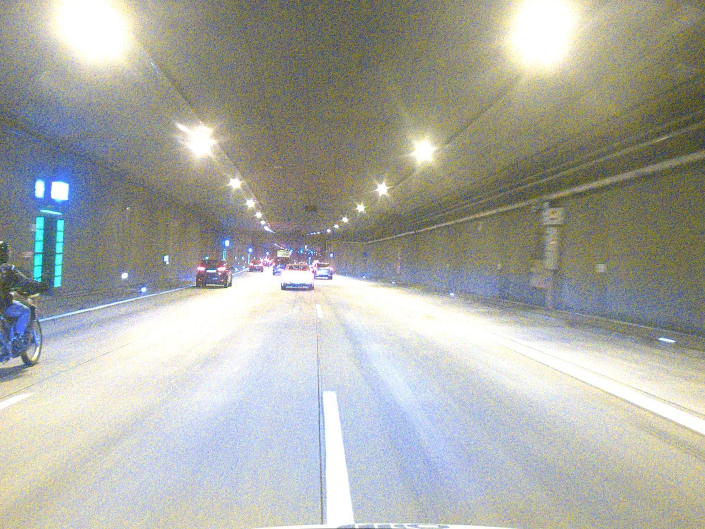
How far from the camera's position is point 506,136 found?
1960 cm

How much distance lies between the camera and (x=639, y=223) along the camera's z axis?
1694 cm

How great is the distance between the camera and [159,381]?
29.8 ft

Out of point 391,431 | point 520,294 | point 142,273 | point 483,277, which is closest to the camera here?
point 391,431

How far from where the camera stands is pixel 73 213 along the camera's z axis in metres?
24.9

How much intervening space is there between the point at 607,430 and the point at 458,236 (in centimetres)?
3069

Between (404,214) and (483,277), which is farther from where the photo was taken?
(404,214)

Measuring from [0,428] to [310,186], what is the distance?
29183 millimetres

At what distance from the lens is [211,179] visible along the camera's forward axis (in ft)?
112

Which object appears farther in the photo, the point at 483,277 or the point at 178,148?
the point at 483,277

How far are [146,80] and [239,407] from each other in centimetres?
967

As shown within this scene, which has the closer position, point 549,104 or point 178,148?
point 549,104

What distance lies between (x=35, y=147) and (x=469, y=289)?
67.0 ft

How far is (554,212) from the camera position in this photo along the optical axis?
2227 centimetres

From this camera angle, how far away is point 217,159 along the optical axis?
26806 mm

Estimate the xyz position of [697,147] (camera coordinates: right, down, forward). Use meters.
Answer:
(6.69, -2.15, 13.75)

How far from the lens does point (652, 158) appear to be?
1643cm

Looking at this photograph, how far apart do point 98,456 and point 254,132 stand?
52.4 feet

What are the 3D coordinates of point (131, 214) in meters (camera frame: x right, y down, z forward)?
(-10.35, -2.24, 33.45)

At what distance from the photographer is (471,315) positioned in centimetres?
2100

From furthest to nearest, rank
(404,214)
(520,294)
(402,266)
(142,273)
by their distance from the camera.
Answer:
(402,266), (404,214), (142,273), (520,294)

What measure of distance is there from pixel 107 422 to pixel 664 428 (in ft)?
17.4

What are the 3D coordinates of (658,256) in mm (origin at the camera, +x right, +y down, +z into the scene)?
(6836, -161, 15883)
